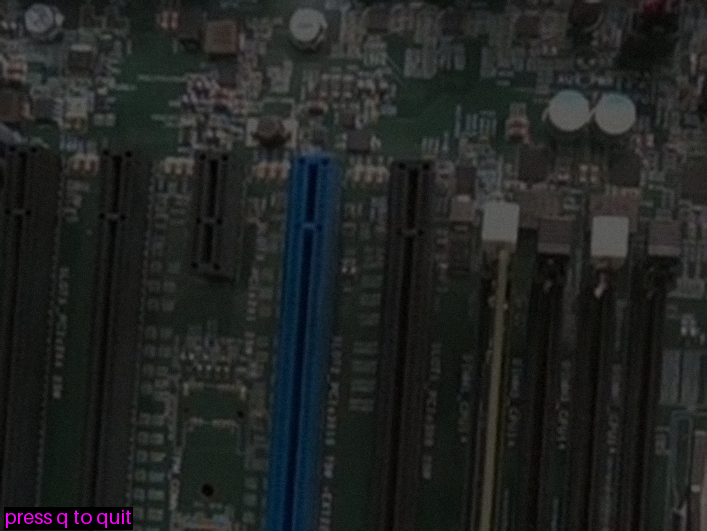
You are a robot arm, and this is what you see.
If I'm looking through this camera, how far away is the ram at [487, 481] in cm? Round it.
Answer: roughly 18 cm
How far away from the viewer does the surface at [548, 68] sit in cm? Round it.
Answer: roughly 19 cm
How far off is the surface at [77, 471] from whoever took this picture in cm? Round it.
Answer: roughly 19 cm
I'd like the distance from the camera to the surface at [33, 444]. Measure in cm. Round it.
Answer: roughly 20 cm
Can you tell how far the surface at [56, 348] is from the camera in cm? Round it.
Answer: roughly 20 cm
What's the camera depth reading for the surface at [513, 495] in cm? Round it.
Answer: roughly 18 cm
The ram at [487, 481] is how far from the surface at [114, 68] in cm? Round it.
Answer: roughly 12 cm
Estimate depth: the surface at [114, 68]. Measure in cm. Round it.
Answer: roughly 21 cm
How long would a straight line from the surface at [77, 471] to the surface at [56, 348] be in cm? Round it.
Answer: roughly 3 cm
